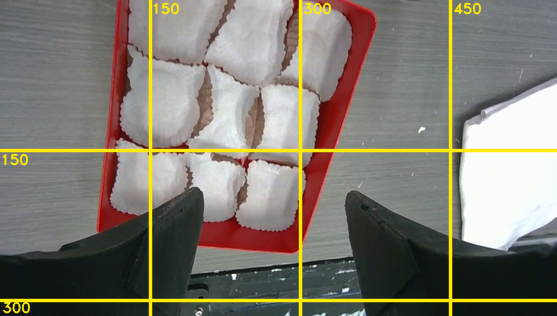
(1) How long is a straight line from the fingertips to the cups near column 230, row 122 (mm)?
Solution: ~157 millimetres
